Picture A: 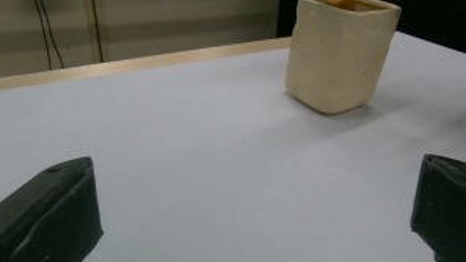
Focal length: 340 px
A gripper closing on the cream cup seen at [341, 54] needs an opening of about 9.7 cm.
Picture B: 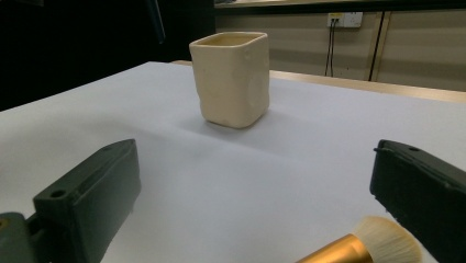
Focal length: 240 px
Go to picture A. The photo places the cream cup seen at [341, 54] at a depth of 32.4 cm.
